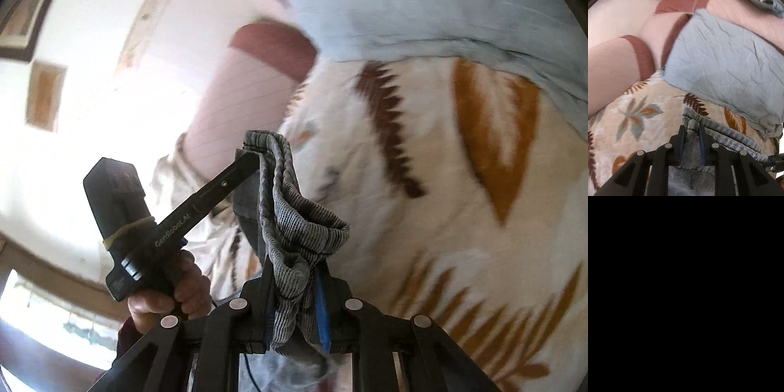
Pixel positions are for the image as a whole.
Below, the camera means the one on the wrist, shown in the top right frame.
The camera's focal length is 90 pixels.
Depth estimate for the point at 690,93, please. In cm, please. Close to 36 cm.
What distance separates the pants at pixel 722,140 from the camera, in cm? 12 cm, roughly.
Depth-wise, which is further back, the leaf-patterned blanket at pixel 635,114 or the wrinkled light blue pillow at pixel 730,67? The wrinkled light blue pillow is farther.
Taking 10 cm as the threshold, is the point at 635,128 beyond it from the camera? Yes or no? yes
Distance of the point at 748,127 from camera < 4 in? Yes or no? no
